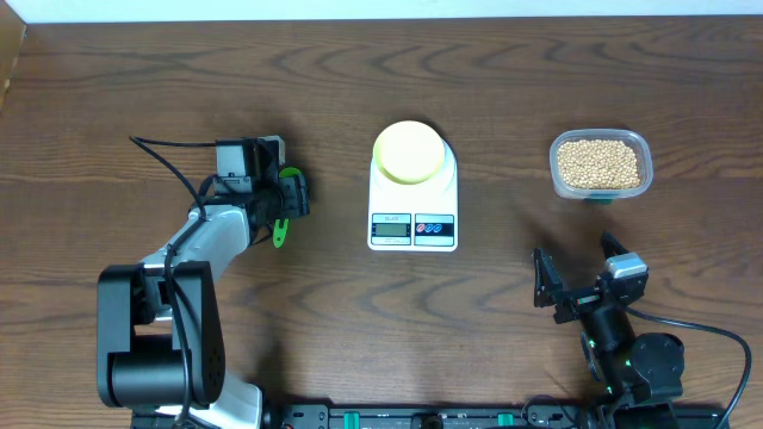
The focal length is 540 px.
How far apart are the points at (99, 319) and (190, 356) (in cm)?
8.4
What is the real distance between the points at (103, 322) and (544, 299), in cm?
50.8
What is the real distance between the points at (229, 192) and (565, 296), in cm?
45.7
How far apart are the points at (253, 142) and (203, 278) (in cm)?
31.7
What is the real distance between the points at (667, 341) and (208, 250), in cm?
49.8
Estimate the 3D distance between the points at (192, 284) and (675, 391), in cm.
49.9
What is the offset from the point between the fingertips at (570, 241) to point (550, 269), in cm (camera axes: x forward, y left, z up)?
-4.4, 4.2, -3.5
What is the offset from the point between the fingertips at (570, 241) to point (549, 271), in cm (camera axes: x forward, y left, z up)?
-4.6, 4.4, -3.6
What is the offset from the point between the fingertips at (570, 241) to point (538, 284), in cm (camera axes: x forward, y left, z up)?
-1.5, 4.9, -5.7
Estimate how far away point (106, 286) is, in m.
0.469
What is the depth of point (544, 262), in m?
0.719
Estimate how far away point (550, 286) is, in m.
0.688
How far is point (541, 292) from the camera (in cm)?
73.6
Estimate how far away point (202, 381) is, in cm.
45.8
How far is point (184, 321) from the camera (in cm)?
46.4
